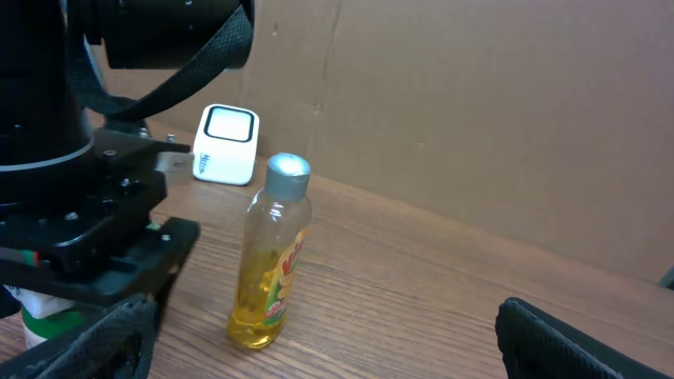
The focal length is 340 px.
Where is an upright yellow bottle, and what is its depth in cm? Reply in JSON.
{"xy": [272, 253], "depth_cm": 24.7}
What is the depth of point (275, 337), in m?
0.297
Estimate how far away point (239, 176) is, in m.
0.521
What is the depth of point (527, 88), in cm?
52.5
